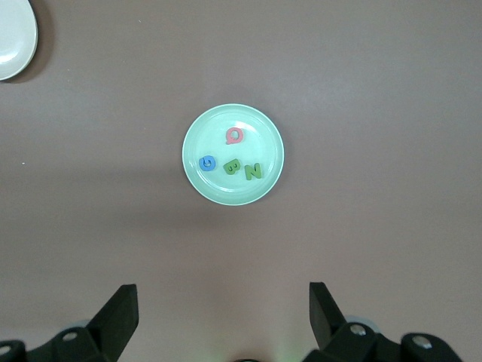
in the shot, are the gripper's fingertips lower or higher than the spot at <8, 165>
lower
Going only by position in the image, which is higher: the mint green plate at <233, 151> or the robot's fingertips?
the mint green plate at <233, 151>
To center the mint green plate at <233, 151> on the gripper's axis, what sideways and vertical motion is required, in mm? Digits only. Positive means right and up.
(-3, 72)
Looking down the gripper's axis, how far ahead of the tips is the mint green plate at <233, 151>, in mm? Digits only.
434
